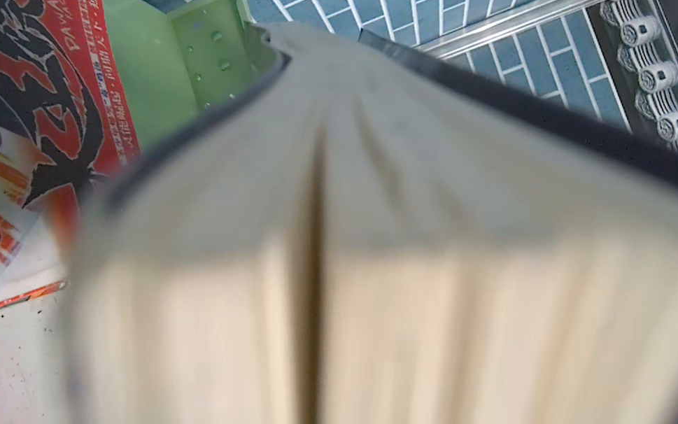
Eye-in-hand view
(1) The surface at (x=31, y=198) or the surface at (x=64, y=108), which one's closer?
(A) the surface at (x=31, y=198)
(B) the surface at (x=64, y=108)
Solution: A
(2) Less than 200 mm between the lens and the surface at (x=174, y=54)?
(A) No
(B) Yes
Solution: A
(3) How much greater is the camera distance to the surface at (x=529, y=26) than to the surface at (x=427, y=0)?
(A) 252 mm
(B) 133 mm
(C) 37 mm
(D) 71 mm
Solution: B
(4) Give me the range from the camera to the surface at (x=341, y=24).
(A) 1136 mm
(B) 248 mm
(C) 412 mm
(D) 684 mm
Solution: D
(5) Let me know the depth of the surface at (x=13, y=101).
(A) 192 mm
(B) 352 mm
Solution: A
